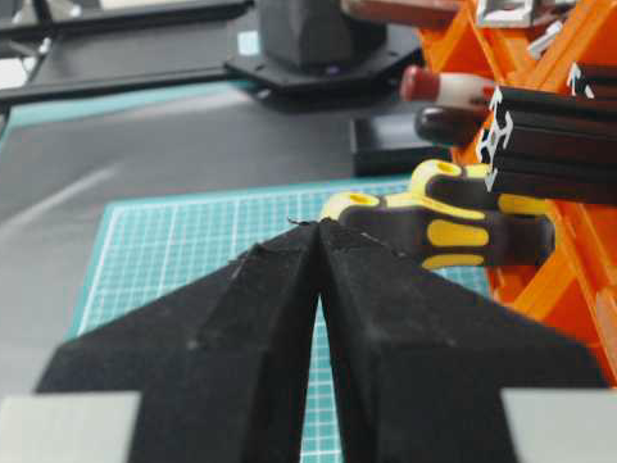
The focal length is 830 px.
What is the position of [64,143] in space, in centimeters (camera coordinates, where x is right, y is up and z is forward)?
(-21.0, 7.6, 71.6)

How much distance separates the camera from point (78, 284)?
1.895ft

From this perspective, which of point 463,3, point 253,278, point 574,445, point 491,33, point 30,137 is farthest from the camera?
point 30,137

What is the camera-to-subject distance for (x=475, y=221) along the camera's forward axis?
1.043 ft

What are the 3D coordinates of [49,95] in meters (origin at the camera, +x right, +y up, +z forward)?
(-0.241, 0.126, 0.772)

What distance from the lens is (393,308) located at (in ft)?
0.302

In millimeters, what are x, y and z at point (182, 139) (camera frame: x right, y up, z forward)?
(-106, 78, 705)

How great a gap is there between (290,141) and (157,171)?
0.366 feet

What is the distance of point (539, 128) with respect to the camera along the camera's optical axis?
0.189 meters

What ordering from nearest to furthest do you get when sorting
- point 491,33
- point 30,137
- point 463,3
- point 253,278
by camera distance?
1. point 253,278
2. point 491,33
3. point 463,3
4. point 30,137

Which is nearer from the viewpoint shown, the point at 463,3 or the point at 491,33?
the point at 491,33

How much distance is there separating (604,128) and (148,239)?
44.9 centimetres

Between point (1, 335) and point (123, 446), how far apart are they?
20.40 inches

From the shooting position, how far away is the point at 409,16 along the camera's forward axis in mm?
475

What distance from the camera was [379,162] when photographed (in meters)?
0.624

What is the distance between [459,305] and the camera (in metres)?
0.093

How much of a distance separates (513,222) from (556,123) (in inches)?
5.32

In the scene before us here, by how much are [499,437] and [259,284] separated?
0.047m

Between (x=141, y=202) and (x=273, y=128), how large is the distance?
5.33 inches

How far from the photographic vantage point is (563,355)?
0.075 meters

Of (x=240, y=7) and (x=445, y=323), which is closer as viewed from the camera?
(x=445, y=323)

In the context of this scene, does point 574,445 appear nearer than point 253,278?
Yes

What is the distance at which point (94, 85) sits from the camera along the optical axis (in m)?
0.773
